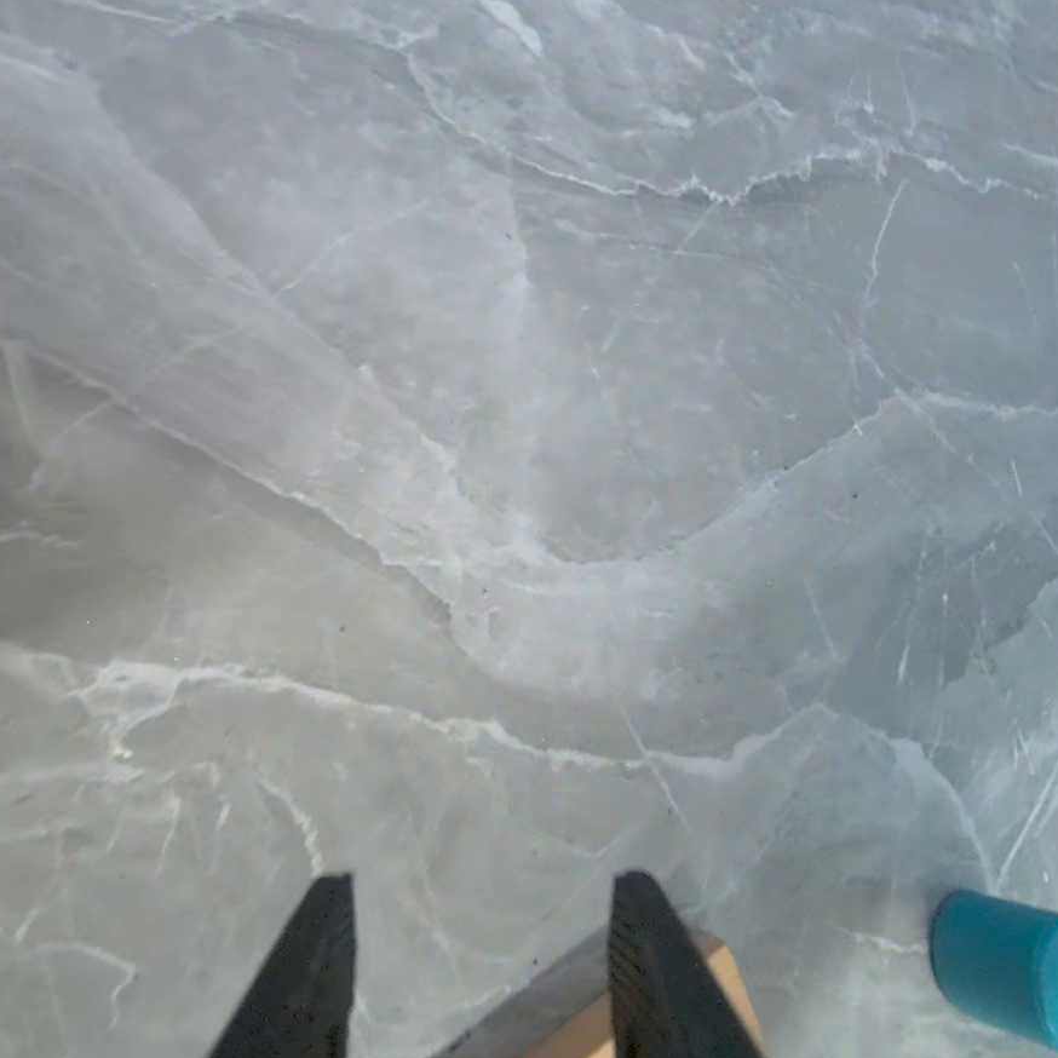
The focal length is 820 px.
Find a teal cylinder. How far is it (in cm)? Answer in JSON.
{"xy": [1017, 959], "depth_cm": 20.5}
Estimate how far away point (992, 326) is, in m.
0.293
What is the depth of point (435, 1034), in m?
0.173
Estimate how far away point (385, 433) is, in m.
0.197
